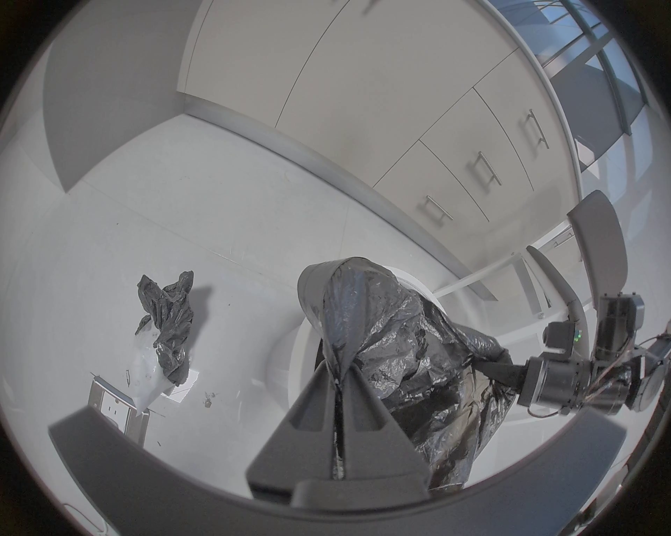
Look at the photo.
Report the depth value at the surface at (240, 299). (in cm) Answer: ~32.5 centimeters.
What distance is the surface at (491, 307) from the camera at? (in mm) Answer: ~1048 millimeters.
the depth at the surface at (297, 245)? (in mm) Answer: ~456 millimeters.
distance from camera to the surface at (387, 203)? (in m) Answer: ~0.671 meters.
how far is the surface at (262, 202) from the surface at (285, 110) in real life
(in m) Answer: ~0.291 meters.
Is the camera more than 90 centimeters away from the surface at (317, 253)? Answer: No.
